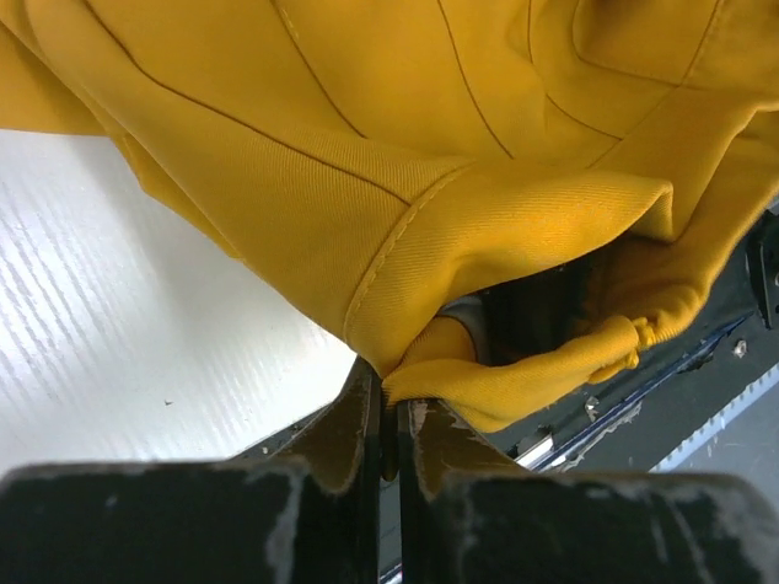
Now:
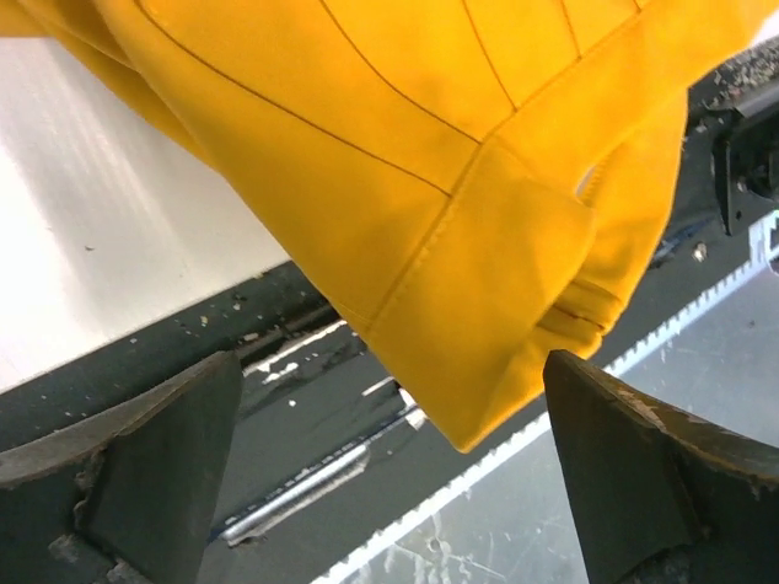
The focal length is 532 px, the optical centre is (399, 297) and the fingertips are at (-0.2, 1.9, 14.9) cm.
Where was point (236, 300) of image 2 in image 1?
[294, 430]
